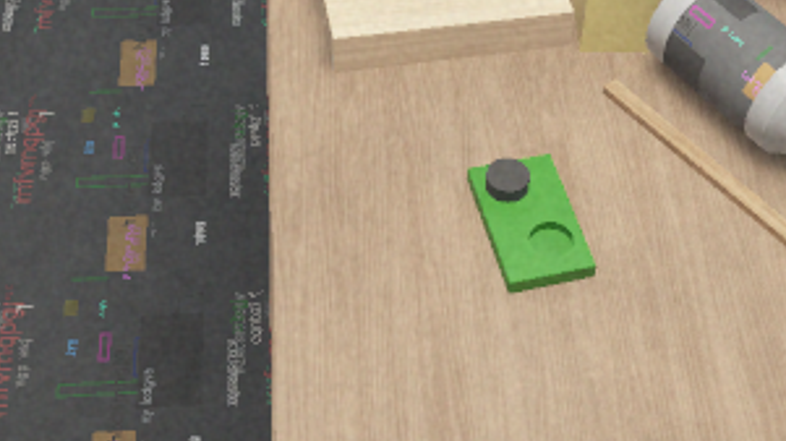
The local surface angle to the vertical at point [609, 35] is 0 deg.
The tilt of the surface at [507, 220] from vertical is 90 deg.
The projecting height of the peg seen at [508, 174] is 0.9 centimetres.
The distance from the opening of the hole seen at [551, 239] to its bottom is 0.6 centimetres.
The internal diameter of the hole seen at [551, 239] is 2.3 centimetres.
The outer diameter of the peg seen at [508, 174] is 2.3 centimetres.
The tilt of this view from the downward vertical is 38 deg.
